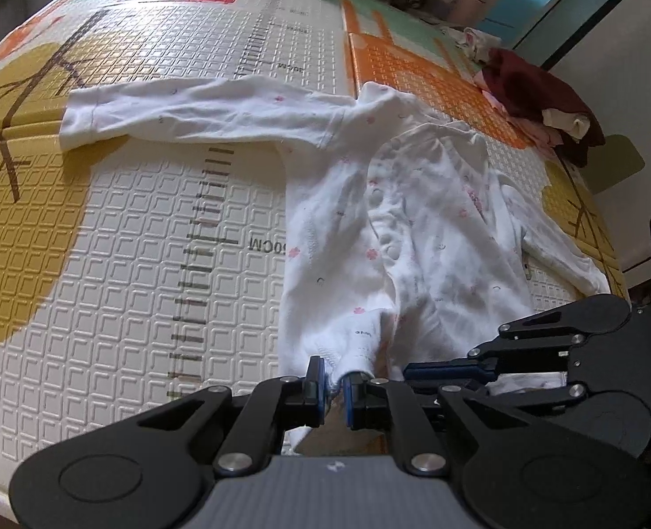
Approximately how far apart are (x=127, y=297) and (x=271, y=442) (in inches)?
5.70

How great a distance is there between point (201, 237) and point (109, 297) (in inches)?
2.72

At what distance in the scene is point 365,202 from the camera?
0.24m

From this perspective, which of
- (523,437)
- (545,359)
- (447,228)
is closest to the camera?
(523,437)

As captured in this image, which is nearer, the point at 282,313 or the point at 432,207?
the point at 282,313

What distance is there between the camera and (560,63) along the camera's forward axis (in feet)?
4.15

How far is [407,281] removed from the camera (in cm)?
21.1

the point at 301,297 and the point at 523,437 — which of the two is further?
the point at 301,297

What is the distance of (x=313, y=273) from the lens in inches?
7.99

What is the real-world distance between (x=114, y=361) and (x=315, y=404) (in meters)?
0.12

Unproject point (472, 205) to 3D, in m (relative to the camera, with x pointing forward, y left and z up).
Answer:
(0.268, -0.128, 0.053)

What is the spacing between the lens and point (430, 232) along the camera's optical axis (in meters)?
0.26

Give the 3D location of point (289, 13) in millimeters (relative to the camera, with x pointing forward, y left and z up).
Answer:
(383, 56, 372)

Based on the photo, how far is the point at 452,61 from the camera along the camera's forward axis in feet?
1.75

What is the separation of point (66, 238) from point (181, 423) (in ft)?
0.55

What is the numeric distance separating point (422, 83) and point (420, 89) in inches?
0.79

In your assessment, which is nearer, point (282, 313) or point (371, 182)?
point (282, 313)

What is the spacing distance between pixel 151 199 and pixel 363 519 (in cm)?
21.4

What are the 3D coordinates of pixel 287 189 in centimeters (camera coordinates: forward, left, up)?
(23.2, 2.7, 5.4)

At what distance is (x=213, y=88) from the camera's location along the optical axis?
0.804ft

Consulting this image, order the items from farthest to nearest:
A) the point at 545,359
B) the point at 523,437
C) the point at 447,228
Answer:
the point at 447,228 → the point at 545,359 → the point at 523,437

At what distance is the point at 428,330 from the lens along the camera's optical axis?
207 mm

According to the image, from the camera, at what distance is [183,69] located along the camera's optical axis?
0.26 m
